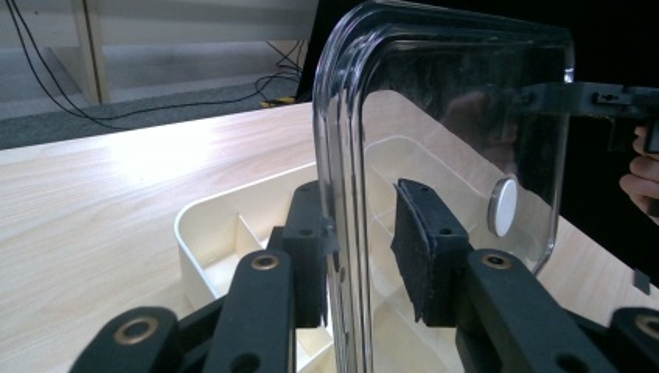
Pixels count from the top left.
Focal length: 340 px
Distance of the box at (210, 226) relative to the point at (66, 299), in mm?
about 112 mm
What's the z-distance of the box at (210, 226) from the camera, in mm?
about 265 mm
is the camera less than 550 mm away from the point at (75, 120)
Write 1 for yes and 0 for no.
0
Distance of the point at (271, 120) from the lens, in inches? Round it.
about 19 in
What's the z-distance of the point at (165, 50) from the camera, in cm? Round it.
about 171 cm
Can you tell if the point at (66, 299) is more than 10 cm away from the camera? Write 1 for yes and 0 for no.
1
